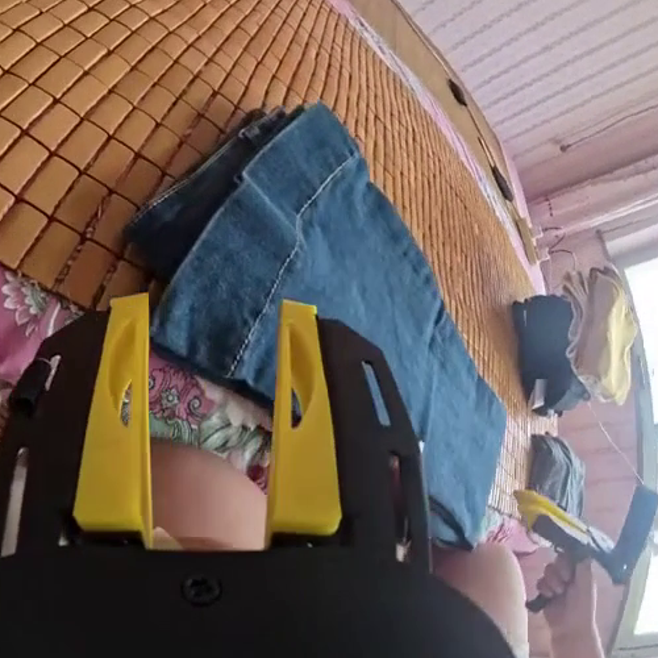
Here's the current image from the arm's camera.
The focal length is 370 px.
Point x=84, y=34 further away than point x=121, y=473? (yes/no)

yes

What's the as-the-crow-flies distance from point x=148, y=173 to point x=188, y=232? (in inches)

roughly 2.4 inches

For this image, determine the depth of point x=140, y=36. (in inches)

roughly 9.4 inches

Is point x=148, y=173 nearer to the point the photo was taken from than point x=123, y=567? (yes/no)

no

